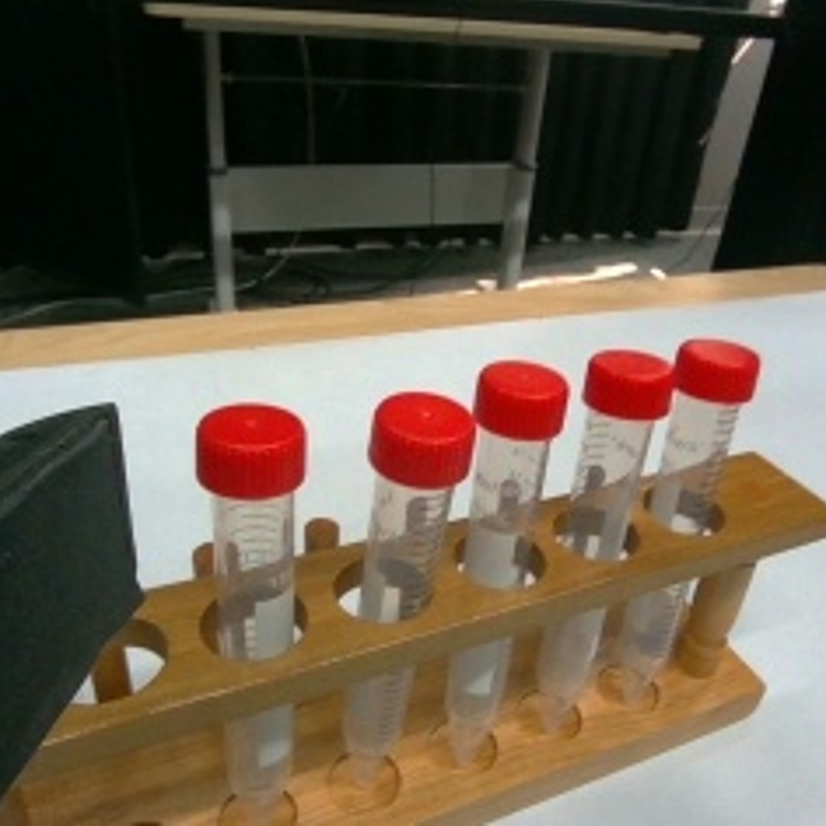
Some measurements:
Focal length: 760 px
[request] After spinning the image half a turn, is the red cap seen at [253, 432] on the left-hand side?
[reply] no
[request] To push the wooden rack seen at [127, 782] off the nearer of the photo's left and right edges, which side of it do I poke, right or left?
[reply] right
